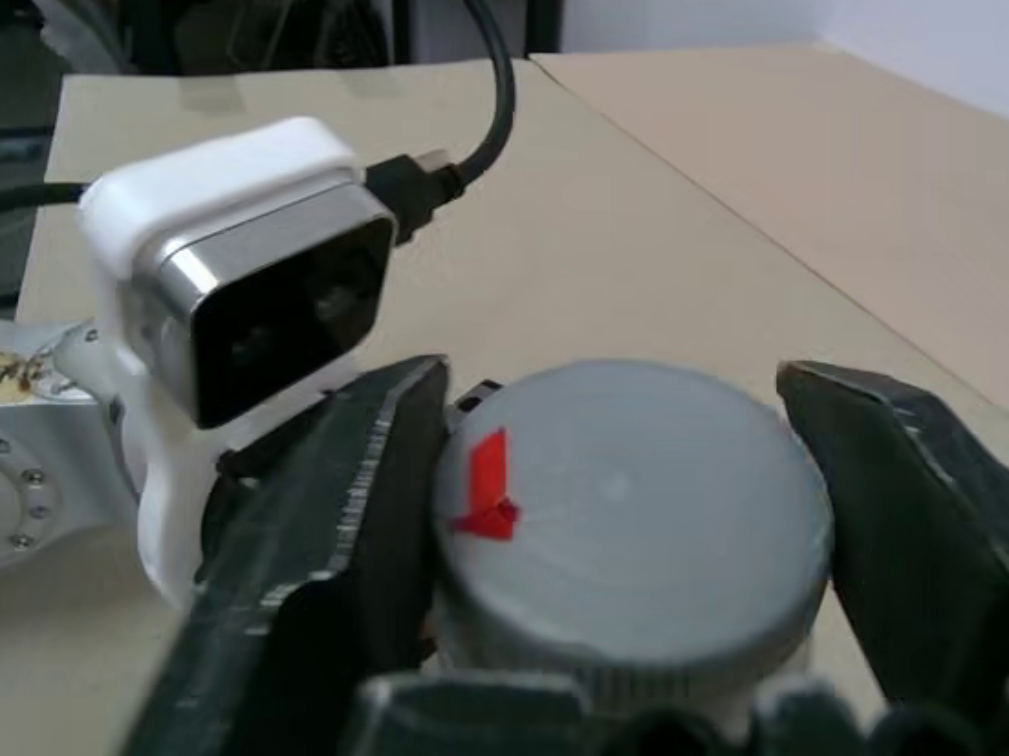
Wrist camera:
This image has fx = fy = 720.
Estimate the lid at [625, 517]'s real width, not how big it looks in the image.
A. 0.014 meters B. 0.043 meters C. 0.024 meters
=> B.
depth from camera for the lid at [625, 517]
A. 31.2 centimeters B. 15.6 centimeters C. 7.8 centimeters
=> C.
